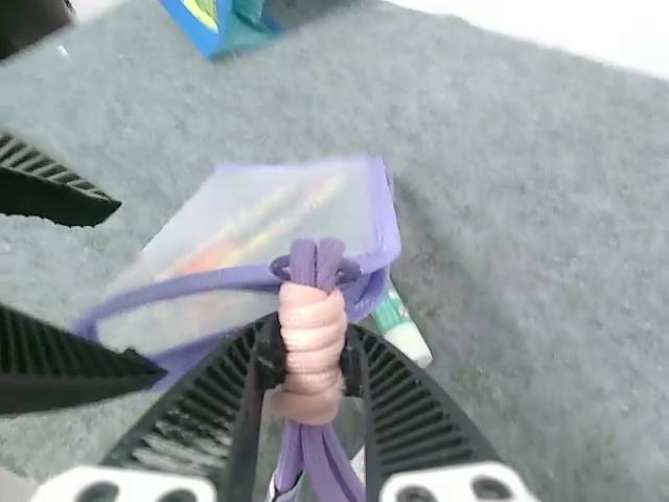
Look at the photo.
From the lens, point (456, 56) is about 17.5 inches away.
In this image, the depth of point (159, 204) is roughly 14.4 inches.
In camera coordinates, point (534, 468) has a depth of 9.0 inches.
